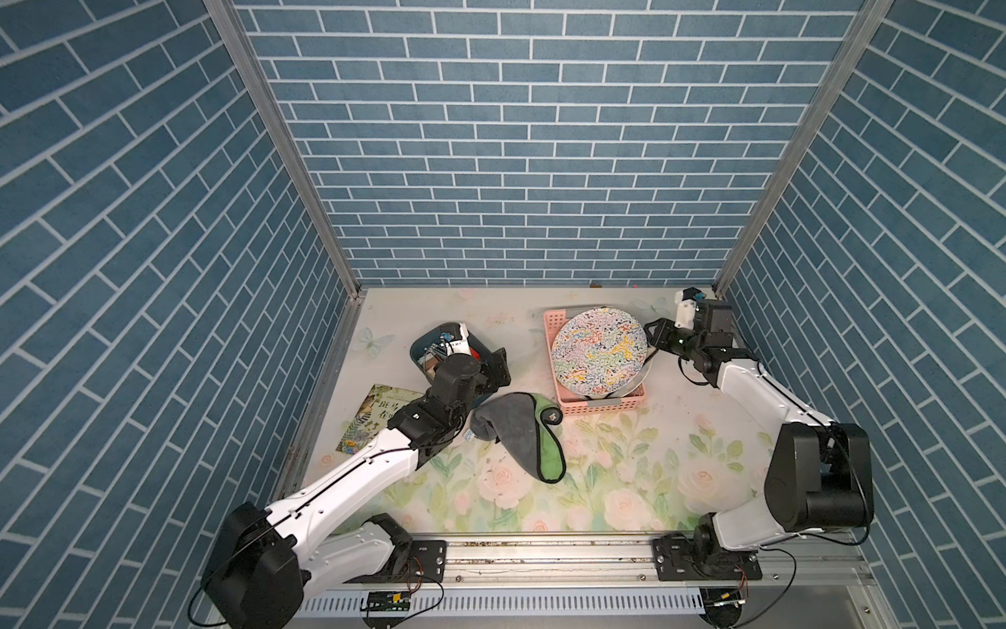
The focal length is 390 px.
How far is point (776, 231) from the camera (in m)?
1.01
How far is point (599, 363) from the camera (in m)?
0.98
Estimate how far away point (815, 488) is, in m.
0.45
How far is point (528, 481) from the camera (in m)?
0.86
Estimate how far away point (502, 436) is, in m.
0.90
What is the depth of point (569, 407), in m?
0.91
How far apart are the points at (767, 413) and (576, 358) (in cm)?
51.8
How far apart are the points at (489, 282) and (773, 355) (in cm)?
83.9
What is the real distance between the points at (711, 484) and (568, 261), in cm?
69.9
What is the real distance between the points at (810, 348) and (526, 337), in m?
0.69
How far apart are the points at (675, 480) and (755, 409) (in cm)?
37.4
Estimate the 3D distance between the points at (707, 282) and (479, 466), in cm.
92.7
